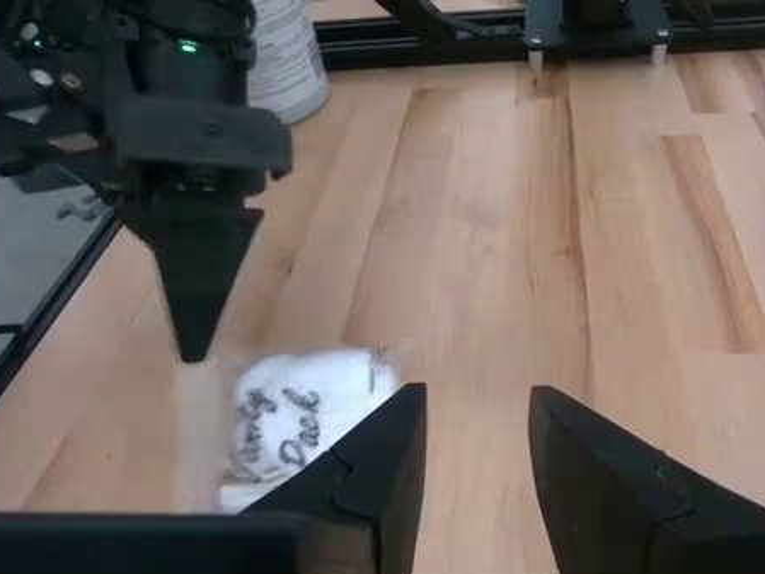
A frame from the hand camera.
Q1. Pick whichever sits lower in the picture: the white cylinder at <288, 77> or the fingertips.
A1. The fingertips.

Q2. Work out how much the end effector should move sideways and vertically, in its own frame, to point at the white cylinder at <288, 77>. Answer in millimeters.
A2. Left 133 millimeters and up 76 millimeters.

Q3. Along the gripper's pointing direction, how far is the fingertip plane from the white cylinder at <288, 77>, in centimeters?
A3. ~39 centimeters.

